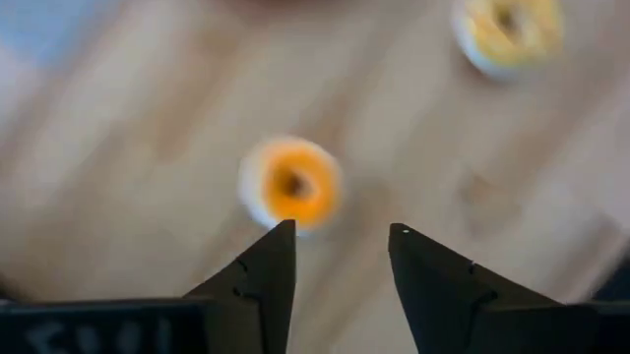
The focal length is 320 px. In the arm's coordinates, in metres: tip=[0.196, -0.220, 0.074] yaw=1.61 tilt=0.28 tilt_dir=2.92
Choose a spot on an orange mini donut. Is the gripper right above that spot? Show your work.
Orange mini donut: at (289, 183)
Where the gripper would land: (326, 203)
Offset right in the image ≈ -0.021 m
Offset up in the image ≈ 0.012 m
Image right, in the arm's axes = (cos(yaw), sin(yaw)) = (cos(1.61), sin(1.61)) = (-0.039, 0.999)
Image up, in the arm's axes = (-sin(yaw), cos(yaw)) = (-0.999, -0.039)
Move = offset right × image right + offset up × image up = -0.021 × (-0.039, 0.999) + 0.012 × (-0.999, -0.039) = (-0.011, -0.021) m
Goal = tip + move = (0.196, -0.220) + (-0.011, -0.021) = (0.185, -0.241) m
Length of the move = √((-0.011)² + (-0.021)²) = 0.024 m
Lined up (within 0.02 m)? 0.024 ≥ 0.02, so no
